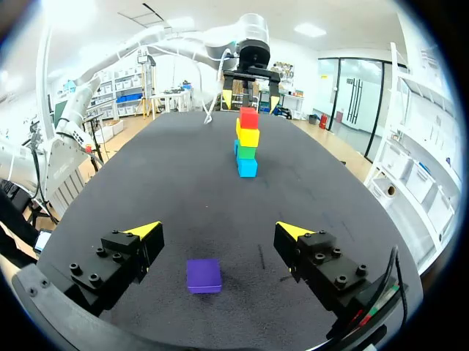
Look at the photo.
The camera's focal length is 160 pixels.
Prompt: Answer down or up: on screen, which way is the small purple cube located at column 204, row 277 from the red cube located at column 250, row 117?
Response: down

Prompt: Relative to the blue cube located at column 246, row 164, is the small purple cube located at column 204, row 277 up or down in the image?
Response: down

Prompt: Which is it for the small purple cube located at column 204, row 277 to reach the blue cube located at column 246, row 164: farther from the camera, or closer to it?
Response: farther

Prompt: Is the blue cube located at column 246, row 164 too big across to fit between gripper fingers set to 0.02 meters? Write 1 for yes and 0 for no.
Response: 1

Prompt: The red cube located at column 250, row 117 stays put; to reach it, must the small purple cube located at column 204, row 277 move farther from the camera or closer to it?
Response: farther

